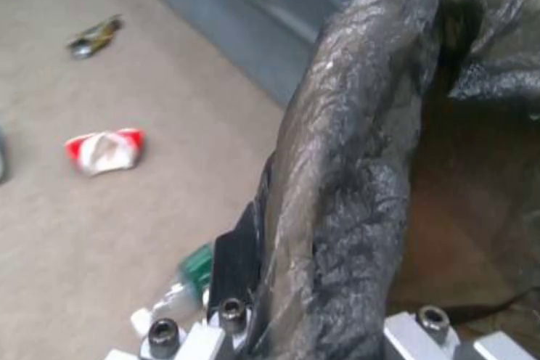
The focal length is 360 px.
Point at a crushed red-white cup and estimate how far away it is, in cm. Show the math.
Position in the image: (99, 152)
Opposite edges: (70, 158), (143, 144)
Size in the image = √((143 − 70)² + (158 − 144)²) = 74 px
True size ≈ 13.8 cm
Distance = focal length × true size ÷ size in the image = 360 × 13.8 ÷ 74 = 67.1 cm
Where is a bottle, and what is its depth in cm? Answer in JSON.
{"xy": [179, 303], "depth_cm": 53.5}
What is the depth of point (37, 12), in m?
1.07
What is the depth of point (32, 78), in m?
0.88
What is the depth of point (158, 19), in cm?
106.0
